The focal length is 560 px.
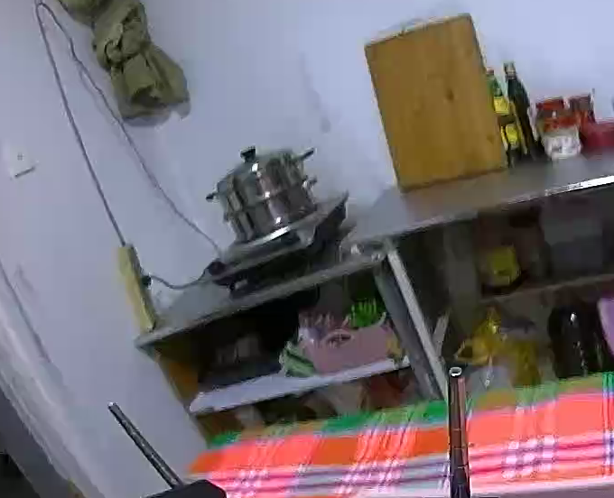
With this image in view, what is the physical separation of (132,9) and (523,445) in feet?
5.465

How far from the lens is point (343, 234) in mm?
1430

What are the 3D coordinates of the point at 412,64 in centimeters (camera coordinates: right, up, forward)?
(25.7, 51.1, 144.7)

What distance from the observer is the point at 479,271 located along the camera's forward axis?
1.453 m

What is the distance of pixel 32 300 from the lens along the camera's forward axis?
4.026 feet

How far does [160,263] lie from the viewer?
1.623 m

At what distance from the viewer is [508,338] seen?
148.2cm

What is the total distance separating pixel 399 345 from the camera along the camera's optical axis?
1.266 m

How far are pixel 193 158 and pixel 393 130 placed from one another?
25.90 inches

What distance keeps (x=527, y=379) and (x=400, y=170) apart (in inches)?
27.88

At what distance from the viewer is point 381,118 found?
5.126 feet

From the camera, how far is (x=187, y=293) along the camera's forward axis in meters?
1.605

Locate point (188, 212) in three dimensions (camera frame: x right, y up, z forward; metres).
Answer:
(-0.388, 0.128, 1.786)

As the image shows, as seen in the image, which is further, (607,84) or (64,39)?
(64,39)

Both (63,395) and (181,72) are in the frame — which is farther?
(181,72)

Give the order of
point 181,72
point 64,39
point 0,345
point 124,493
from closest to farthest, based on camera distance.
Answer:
point 0,345, point 124,493, point 64,39, point 181,72

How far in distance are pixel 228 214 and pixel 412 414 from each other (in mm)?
1017

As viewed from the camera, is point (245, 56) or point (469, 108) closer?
point (469, 108)

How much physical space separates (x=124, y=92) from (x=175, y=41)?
8.83 inches

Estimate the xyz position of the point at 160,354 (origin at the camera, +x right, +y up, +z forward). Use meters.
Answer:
(-0.415, -0.270, 1.496)

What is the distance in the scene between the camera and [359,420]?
1.839 ft

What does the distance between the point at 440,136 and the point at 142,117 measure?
938 mm

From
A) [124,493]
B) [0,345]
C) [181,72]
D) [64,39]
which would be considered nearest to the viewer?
[0,345]
